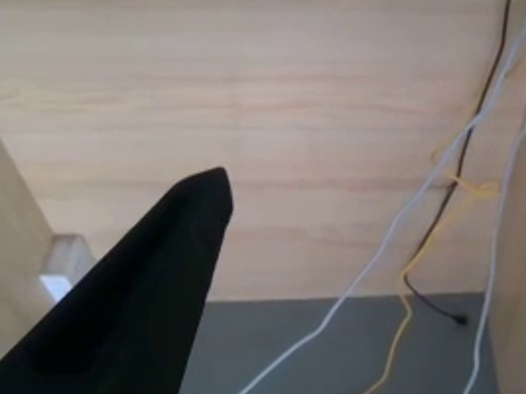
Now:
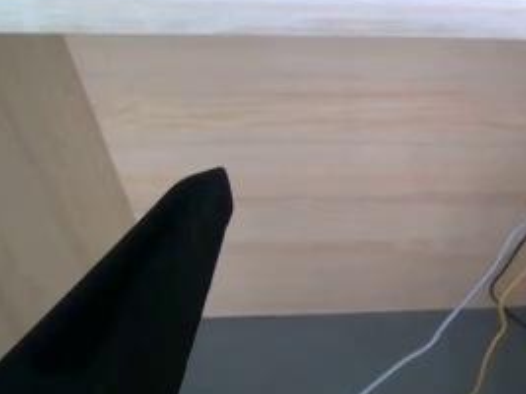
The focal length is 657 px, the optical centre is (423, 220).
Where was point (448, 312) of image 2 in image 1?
[366, 299]
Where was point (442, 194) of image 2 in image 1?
[341, 179]
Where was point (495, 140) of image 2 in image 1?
[385, 125]
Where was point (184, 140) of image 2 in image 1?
[73, 124]
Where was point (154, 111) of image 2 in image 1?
[39, 95]
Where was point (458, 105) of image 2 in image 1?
[341, 89]
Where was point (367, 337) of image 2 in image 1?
[283, 323]
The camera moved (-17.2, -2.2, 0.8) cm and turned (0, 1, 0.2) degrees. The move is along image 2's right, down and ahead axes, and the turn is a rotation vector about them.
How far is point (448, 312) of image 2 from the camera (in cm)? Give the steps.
In image 1: (366, 299)
Lens distortion: small
With the camera's turn undone = (366, 299) rotated by (0, -1, -0.2) degrees = (355, 299)
Shift in x = 355 - 448 = -93 px
Pixels from centre = 355 - 423 = -68 px
Depth = (focal length · move right - pixels from centre · move ahead) / shift = (657 · (-17.2) - (-68) · 0.8) / (-93) = (-11300.4 - (-54.4)) / (-93) = -11246 / (-93) = 120.9 cm
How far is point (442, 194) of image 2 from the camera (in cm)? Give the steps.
In image 1: (341, 179)
Lens distortion: small
With the camera's turn undone = (341, 179) rotated by (0, -1, -0.2) degrees = (329, 179)
Shift in x = 329 - 442 = -113 px
Pixels from centre = 329 - 423 = -94 px
Depth = (focal length · move right - pixels from centre · move ahead) / shift = (657 · (-17.2) - (-94) · 0.8) / (-113) = (-11300.4 - (-75.2)) / (-113) = -11225.2 / (-113) = 99.3 cm
